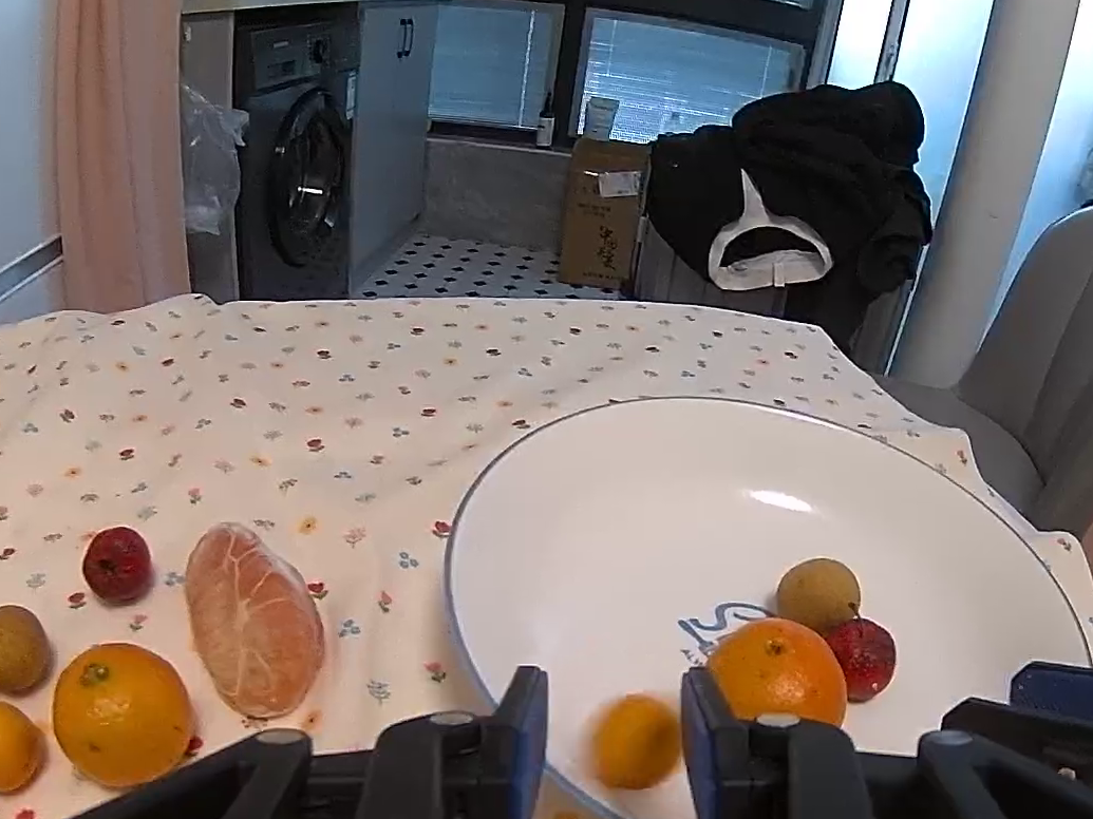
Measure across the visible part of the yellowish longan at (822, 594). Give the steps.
True size: about 2.8 cm
Endpoints: (782, 577), (858, 610)
Apparent size = sqrt((858 - 782)^2 + (610 - 577)^2) = 83 px
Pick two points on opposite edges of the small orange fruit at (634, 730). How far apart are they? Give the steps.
True size: about 1.9 cm
Endpoints: (634, 693), (634, 791)
Apparent size = 791 - 693 = 98 px
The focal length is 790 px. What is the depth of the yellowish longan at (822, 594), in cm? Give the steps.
Distance = focal length * true size / apparent size = 790 * 2.8 / 83 = 26.7 cm
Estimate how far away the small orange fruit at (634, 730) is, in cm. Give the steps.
Distance = focal length * true size / apparent size = 790 * 1.9 / 98 = 15.3 cm
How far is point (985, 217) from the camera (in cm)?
106.7
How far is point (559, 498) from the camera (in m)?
0.26
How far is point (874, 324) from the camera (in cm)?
123.3
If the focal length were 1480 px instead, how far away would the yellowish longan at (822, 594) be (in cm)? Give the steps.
Distance = focal length * true size / apparent size = 1480 * 2.8 / 83 = 49.9 cm
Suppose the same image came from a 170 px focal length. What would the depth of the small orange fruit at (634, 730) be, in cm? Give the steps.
Distance = focal length * true size / apparent size = 170 * 1.9 / 98 = 3.3 cm
